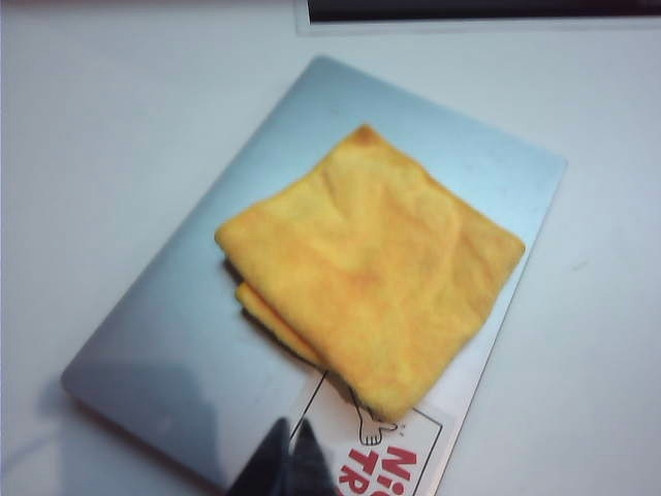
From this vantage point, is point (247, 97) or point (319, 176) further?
point (247, 97)

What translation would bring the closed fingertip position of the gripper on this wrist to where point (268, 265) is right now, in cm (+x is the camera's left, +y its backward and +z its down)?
(3.5, -19.3, -2.8)

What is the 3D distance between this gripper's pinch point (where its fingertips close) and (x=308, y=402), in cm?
19.9

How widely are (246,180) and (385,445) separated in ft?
0.686

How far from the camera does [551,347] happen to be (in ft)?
1.080

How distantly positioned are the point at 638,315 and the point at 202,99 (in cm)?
38.9

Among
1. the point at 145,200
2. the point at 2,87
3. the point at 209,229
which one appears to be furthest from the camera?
the point at 2,87

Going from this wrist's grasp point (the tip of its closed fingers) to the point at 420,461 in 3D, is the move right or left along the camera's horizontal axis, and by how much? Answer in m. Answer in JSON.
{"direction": "right", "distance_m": 0.057}

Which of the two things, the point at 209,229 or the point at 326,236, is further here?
the point at 209,229

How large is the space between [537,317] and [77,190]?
0.360 m

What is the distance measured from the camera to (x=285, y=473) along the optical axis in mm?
86

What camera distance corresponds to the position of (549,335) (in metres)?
0.333

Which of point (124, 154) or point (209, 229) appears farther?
point (124, 154)

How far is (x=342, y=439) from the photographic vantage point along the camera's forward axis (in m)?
0.278

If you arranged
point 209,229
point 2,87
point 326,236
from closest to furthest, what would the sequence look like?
1. point 326,236
2. point 209,229
3. point 2,87

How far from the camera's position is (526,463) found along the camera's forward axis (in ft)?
0.970

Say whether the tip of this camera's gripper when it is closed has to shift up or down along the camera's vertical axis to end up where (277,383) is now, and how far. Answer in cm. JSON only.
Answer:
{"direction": "down", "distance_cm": 4.5}

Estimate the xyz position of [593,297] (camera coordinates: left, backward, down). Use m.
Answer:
(-0.188, -0.348, 0.035)

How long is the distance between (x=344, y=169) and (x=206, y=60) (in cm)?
20.0

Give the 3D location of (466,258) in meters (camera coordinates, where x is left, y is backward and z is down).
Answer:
(-0.083, -0.307, 0.006)

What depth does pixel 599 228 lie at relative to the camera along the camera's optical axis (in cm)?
37.5

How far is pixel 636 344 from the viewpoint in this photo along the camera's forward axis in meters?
0.333

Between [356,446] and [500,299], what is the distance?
0.137 meters

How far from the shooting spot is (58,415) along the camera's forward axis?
0.295 meters

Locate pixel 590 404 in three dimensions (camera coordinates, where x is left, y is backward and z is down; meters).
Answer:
(-0.167, -0.313, 0.103)

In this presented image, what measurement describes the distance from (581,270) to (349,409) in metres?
0.209

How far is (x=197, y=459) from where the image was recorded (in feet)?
0.884
